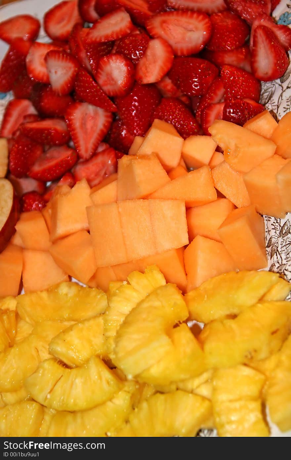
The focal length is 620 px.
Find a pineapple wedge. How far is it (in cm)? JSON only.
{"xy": [72, 385], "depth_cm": 33.9}
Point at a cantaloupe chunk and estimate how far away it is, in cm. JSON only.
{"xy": [189, 188], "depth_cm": 37.9}
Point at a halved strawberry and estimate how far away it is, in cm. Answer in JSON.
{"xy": [181, 30], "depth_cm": 40.0}
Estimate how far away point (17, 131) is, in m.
0.442
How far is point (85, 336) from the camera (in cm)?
35.7
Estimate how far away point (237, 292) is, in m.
0.336
